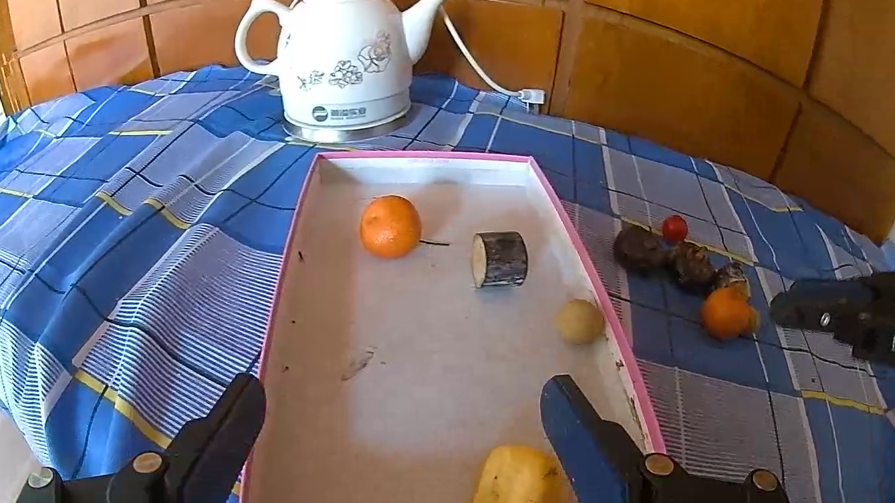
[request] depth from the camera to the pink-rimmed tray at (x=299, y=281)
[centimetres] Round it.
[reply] Somewhere near 26 centimetres.
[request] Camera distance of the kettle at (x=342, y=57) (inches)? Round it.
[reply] The depth is 14 inches.
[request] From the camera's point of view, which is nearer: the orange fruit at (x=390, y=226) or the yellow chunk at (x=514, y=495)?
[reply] Should be the yellow chunk.
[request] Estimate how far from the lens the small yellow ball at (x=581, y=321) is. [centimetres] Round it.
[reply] About 22 centimetres from the camera.
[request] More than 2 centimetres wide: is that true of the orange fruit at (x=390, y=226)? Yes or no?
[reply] Yes
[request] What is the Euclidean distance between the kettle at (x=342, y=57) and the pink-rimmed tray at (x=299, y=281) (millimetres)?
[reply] Roughly 237 millimetres in a straight line.
